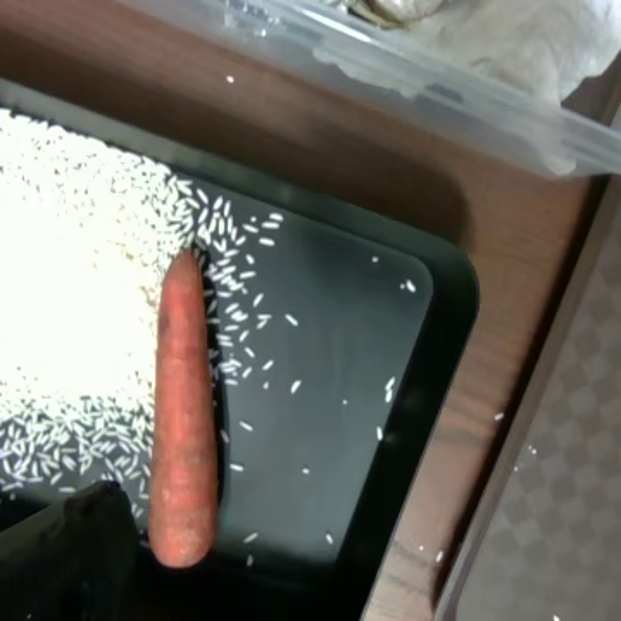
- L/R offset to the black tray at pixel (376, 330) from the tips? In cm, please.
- left: 0.4 cm
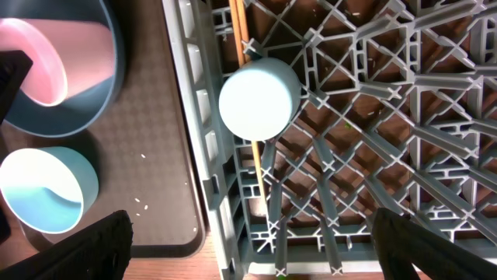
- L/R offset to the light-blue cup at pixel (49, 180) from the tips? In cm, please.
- left: 29.3 cm
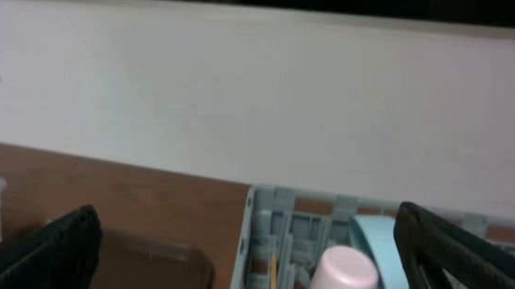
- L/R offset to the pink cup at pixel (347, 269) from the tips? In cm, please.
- right: 10.8 cm
